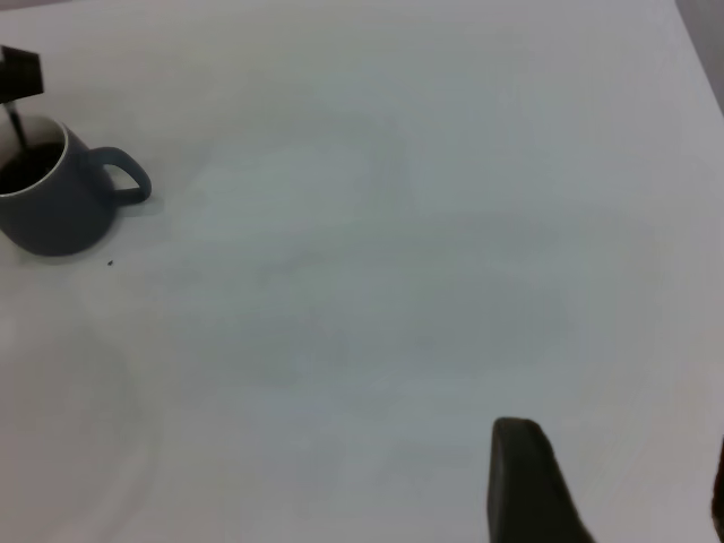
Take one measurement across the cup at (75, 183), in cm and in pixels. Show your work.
Real span ≈ 9.6 cm
Opposite edges: (75, 135), (75, 252)
Span in the image = 252 - 135 = 117 px
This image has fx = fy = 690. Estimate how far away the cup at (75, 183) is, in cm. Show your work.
Distance from the camera = focal length · real span / span in the image = 690 · 9.6 / 117 = 56.6 cm
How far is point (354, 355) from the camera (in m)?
0.503
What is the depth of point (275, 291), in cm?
53.4
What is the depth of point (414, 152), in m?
0.589
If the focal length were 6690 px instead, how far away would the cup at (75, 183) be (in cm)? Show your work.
Distance from the camera = focal length · real span / span in the image = 6690 · 9.6 / 117 = 548.9 cm
